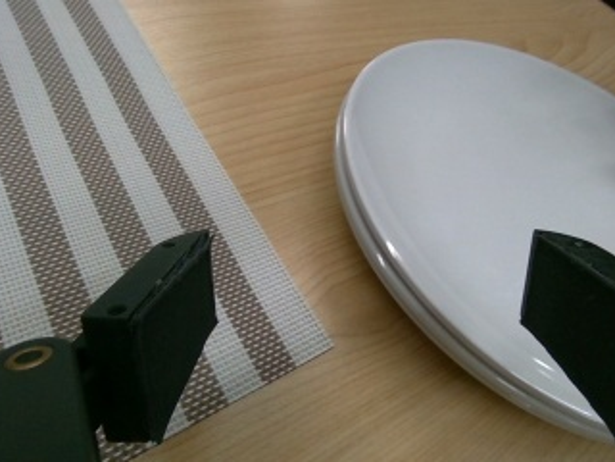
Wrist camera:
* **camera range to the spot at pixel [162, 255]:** 83 mm.
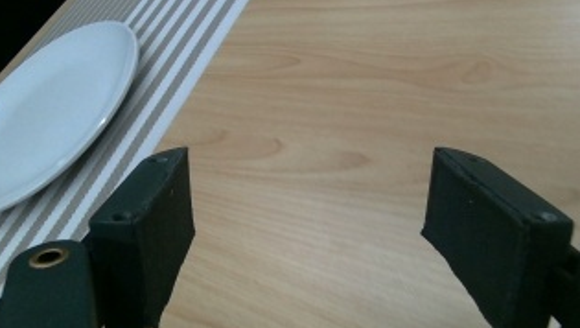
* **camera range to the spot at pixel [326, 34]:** 257 mm.
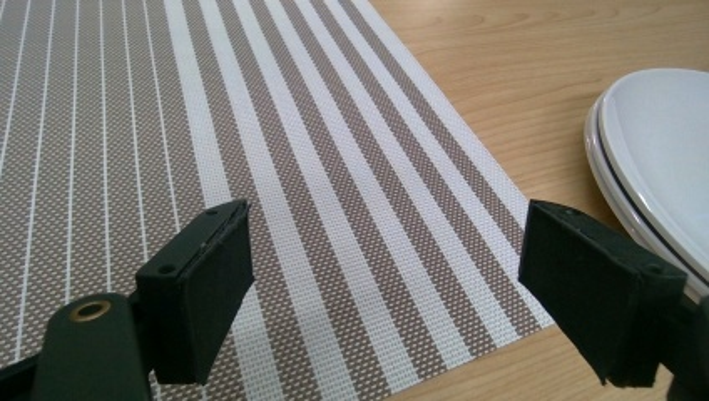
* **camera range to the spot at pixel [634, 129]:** 207 mm.
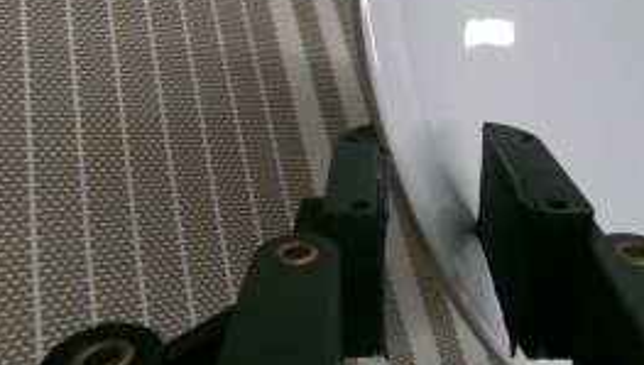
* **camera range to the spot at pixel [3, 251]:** 153 mm.
